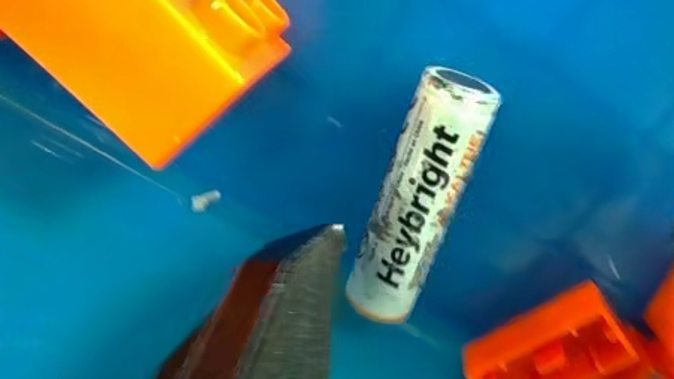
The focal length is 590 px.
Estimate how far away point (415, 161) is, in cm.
10.3
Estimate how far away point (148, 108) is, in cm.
8.1
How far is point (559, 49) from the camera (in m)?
0.11
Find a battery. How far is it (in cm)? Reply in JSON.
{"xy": [454, 106], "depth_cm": 9.6}
